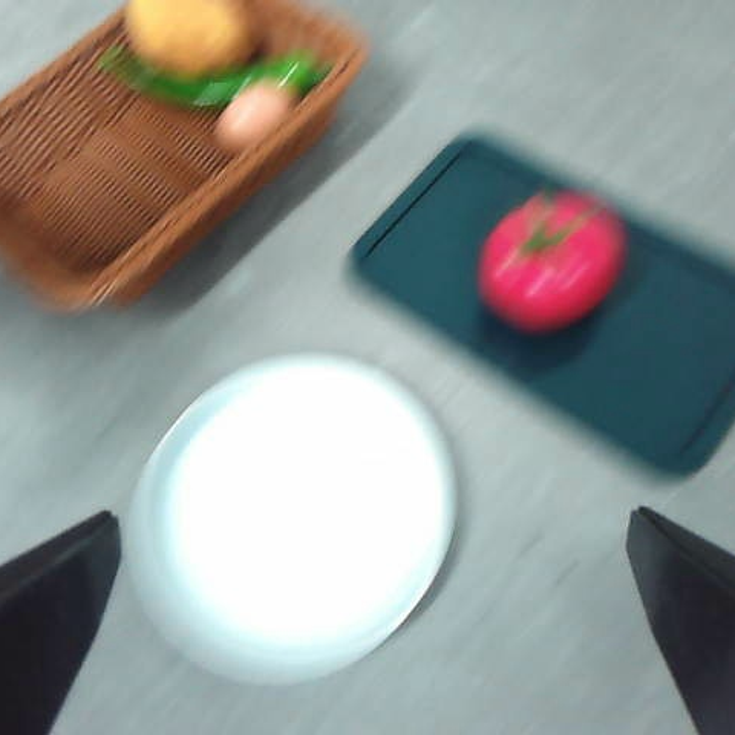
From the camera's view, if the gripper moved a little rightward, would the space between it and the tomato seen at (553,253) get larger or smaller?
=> smaller
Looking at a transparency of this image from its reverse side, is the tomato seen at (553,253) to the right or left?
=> left
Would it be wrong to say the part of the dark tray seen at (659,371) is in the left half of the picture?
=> yes
